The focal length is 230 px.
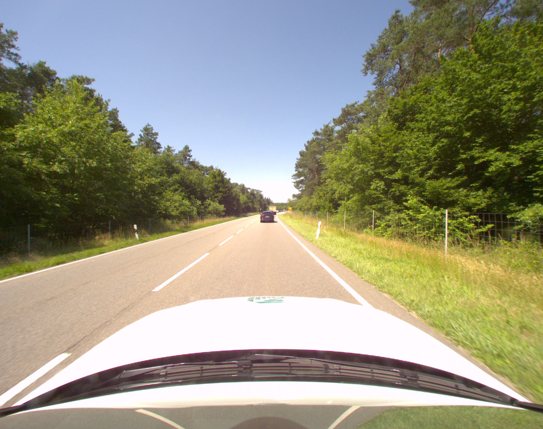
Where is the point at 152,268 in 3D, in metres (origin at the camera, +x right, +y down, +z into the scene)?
(-3.30, 1.46, 6.25)

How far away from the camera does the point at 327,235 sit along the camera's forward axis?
12.4 m

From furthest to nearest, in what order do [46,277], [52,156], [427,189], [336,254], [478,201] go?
[52,156]
[427,189]
[478,201]
[336,254]
[46,277]

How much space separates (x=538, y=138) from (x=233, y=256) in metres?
13.1

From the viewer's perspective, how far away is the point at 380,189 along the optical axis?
594 inches

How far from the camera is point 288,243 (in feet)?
35.3

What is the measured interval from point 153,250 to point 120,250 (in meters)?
1.64

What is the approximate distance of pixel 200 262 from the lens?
6.76 metres

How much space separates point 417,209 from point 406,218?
1817 millimetres

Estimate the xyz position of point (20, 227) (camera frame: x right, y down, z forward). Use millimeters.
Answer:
(-13509, 691, 11833)

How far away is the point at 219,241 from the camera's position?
1145 cm

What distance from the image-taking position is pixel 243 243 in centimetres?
1084

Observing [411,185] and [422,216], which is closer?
[422,216]

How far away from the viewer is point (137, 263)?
6860 millimetres

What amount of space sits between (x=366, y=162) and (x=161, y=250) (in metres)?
13.8

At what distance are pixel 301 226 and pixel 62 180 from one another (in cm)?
1776

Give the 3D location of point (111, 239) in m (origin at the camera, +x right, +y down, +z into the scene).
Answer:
(-8.77, 1.38, 12.25)

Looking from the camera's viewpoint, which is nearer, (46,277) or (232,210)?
(46,277)

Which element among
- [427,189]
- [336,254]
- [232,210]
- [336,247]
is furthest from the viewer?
[232,210]

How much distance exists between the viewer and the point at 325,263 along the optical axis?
21.6 feet

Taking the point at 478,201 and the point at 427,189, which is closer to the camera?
the point at 478,201

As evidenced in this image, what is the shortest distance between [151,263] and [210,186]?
171ft

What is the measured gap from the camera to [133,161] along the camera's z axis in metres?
18.4
